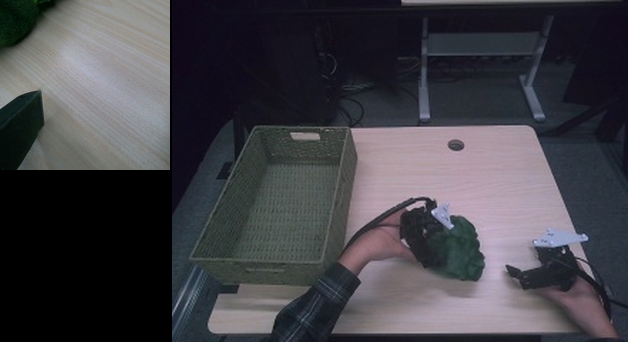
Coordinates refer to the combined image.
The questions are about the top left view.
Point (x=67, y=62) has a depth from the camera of 12.3 cm.
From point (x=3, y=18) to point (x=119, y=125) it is 11.0 cm.
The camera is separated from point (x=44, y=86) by 11.5 cm.
